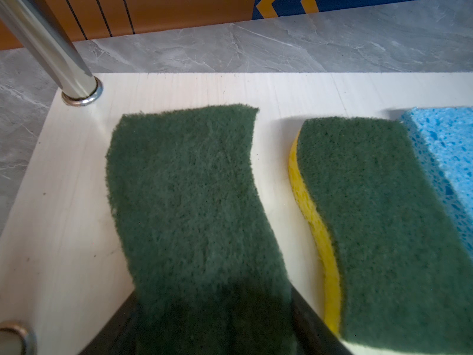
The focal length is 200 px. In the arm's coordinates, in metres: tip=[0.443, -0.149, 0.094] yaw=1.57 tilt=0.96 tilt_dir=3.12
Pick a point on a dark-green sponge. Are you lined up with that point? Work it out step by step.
Dark-green sponge: pixel (213, 223)
Spot straight below the gripper: (213, 289)
Offset right in the picture ≈ -0.001 m
Offset up in the picture ≈ 0.025 m
Picture right, in the arm's axes = (cos(yaw), sin(yaw)) = (cos(1.57), sin(1.57)) = (0.001, 1.000)
Picture up, in the arm's axes = (-sin(yaw), cos(yaw)) = (-1.000, 0.001)
Move = offset right * picture right + offset up * picture up = -0.001 * (0.001, 1.000) + 0.025 * (-1.000, 0.001) = (-0.025, -0.001) m
Goal = tip + move = (0.443, -0.149) + (-0.025, -0.001) = (0.418, -0.150) m
Length of the move = sqrt((-0.025)^2 + (-0.001)^2) = 0.025 m
Lined up (within 0.02 m)? 0.025 >= 0.02, so no
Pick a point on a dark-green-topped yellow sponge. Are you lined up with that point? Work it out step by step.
Dark-green-topped yellow sponge: pixel (406, 300)
Spot straight below the gripper: (213, 289)
Offset right in the picture ≈ 0.083 m
Offset up in the picture ≈ -0.004 m
Picture right, in the arm's axes = (cos(yaw), sin(yaw)) = (cos(1.57), sin(1.57)) = (0.001, 1.000)
Picture up, in the arm's axes = (-sin(yaw), cos(yaw)) = (-1.000, 0.001)
Move = offset right * picture right + offset up * picture up = 0.083 * (0.001, 1.000) + (-0.004) * (-1.000, 0.001) = (0.004, 0.083) m
Goal = tip + move = (0.443, -0.149) + (0.004, 0.083) = (0.447, -0.066) m
Length of the move = sqrt(0.004^2 + 0.083^2) = 0.083 m
Lined up (within 0.02 m)? 0.083 >= 0.02, so no
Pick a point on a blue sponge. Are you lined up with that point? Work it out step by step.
Blue sponge: pixel (447, 135)
Spot straight below the gripper: (213, 289)
Offset right in the picture ≈ 0.161 m
Offset up in the picture ≈ 0.086 m
Picture right, in the arm's axes = (cos(yaw), sin(yaw)) = (cos(1.57), sin(1.57)) = (0.001, 1.000)
Picture up, in the arm's axes = (-sin(yaw), cos(yaw)) = (-1.000, 0.001)
Move = offset right * picture right + offset up * picture up = 0.161 * (0.001, 1.000) + 0.086 * (-1.000, 0.001) = (-0.086, 0.161) m
Goal = tip + move = (0.443, -0.149) + (-0.086, 0.161) = (0.357, 0.012) m
Length of the move = sqrt((-0.086)^2 + 0.161^2) = 0.183 m
Lined up (within 0.02 m)? 0.183 >= 0.02, so no
